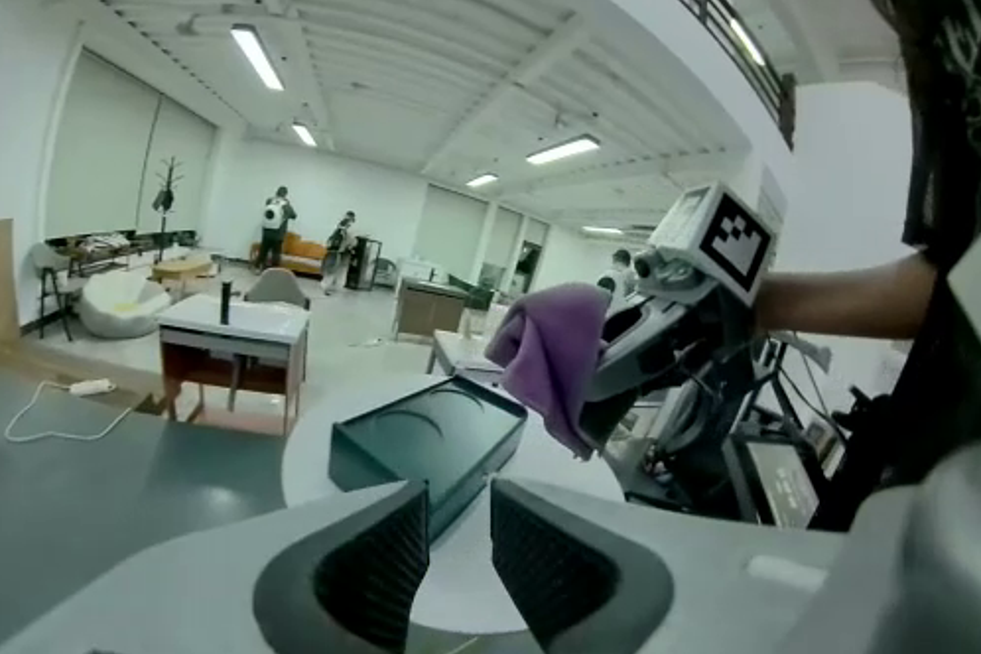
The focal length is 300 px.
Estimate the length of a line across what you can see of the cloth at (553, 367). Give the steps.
Physical size ≈ 7.9 cm
Opposite edges: (490, 361), (594, 372)
Size in the image = √((594 − 490)² + (372 − 361)²) = 105 px
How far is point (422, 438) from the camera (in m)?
0.329
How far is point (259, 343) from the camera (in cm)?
104.4
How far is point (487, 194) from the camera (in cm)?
495.0
